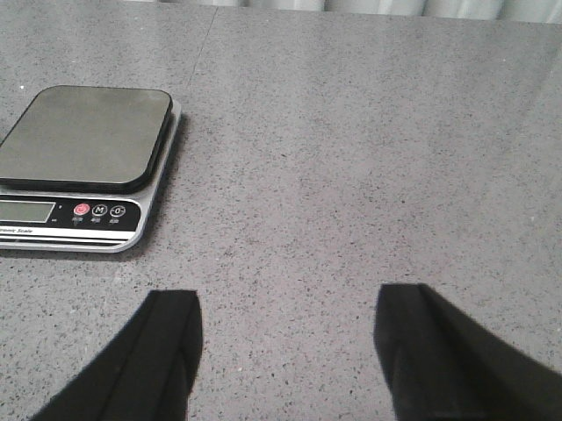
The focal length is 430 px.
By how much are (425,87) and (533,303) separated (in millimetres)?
306

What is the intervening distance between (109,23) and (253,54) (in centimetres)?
23.0

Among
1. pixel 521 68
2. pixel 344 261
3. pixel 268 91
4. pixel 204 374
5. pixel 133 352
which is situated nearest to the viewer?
pixel 133 352

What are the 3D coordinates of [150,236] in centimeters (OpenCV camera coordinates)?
(-10.7, 3.0, 36.5)

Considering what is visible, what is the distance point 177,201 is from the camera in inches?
15.47

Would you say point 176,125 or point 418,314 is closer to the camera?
point 418,314

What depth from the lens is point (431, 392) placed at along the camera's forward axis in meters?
0.075

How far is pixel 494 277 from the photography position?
1.139ft

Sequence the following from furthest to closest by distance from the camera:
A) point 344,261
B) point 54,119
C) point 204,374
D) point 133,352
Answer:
point 54,119 → point 344,261 → point 204,374 → point 133,352

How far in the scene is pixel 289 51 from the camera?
60.0cm

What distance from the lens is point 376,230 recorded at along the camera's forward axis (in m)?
0.378

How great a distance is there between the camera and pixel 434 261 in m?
0.356

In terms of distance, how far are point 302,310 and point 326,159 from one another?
0.577ft

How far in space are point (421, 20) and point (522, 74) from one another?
0.184 metres

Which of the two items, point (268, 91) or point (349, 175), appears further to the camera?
point (268, 91)

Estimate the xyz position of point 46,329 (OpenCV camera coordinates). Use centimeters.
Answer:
(-16.2, 9.0, 30.5)

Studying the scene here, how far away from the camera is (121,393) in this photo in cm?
7.3

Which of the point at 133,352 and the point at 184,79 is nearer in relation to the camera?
the point at 133,352

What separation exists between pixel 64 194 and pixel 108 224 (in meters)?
0.054

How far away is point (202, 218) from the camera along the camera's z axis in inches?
14.96

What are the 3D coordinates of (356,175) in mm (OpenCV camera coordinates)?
(78, -24, 426)

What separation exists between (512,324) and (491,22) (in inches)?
21.33

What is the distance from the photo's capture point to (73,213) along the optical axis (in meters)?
0.351
